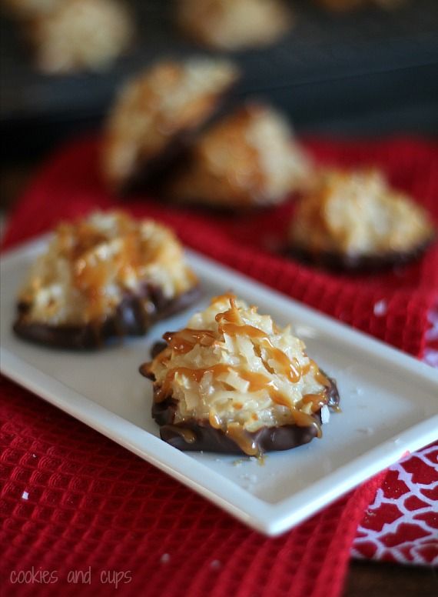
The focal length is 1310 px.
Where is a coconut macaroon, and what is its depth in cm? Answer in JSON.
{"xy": [237, 383], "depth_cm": 33.6}
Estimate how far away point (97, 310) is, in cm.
39.3
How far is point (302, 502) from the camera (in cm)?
30.9
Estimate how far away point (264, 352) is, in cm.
34.6
